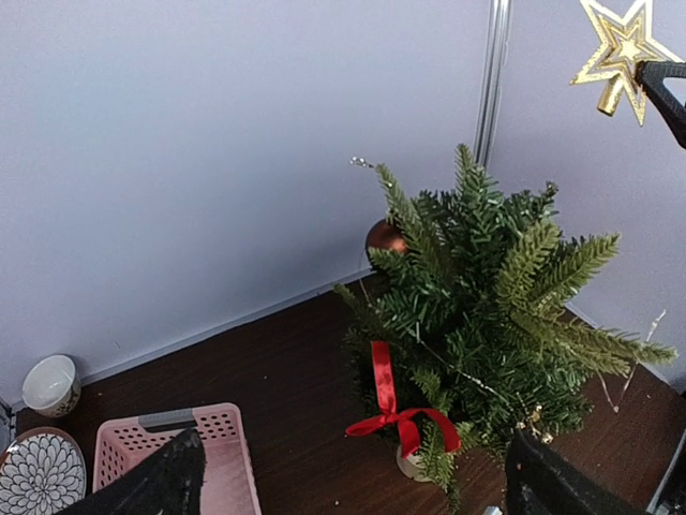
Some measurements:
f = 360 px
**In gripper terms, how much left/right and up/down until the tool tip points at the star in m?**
right 0.161, up 0.150

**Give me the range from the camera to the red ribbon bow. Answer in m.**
0.242

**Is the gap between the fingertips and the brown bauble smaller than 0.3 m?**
yes

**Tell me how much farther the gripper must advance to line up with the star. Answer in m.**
0.123

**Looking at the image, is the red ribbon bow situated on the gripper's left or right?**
right

